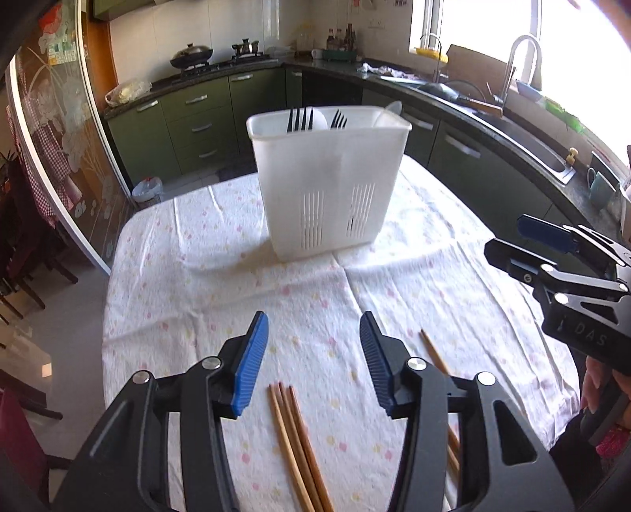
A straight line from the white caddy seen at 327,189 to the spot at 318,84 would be 47.4 in long.
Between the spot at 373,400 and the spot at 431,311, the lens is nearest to the spot at 373,400.
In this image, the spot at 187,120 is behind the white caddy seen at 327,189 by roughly 42.2 in.
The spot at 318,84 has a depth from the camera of 41.4 in.
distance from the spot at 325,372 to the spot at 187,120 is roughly 68.3 in
